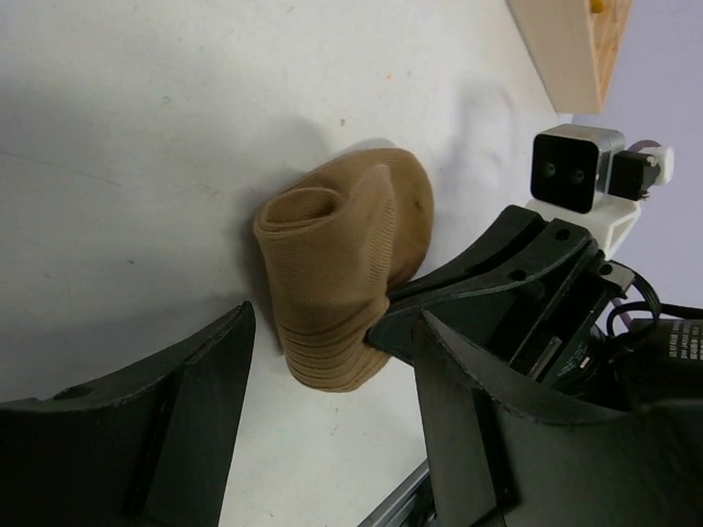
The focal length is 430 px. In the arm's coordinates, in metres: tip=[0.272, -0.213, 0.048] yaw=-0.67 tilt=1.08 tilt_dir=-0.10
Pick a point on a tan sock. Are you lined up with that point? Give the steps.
Tan sock: at (343, 238)
Going straight down, the gripper lands at: (294, 304)
Offset right in the image ≈ 0.011 m
Offset up in the image ≈ 0.025 m
Image right, in the arm's axes = (cos(yaw), sin(yaw)) = (cos(-0.67), sin(-0.67)) = (0.784, -0.621)
Image up, in the arm's axes = (-sin(yaw), cos(yaw)) = (0.621, 0.784)
Move = offset right * image right + offset up * image up = 0.011 * (0.784, -0.621) + 0.025 * (0.621, 0.784) = (0.024, 0.013) m
Target = tip + move = (0.272, -0.213) + (0.024, 0.013) = (0.296, -0.200) m
Length of the move = sqrt(0.024^2 + 0.013^2) = 0.027 m
Lined up (within 0.02 m)? 0.027 >= 0.02, so no
